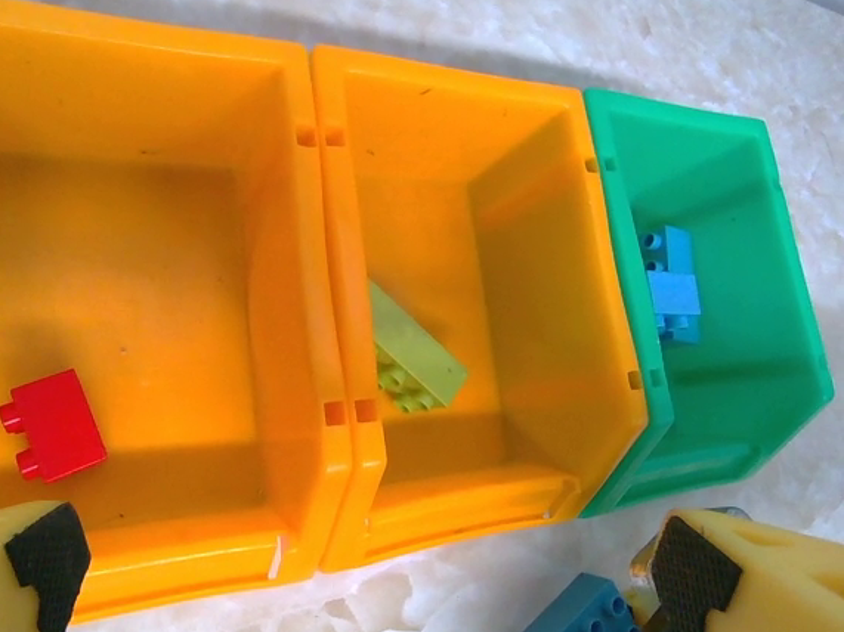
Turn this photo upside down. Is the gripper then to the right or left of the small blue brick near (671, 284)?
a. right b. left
a
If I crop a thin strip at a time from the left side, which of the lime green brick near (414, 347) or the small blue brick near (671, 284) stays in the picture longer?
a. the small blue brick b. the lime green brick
a
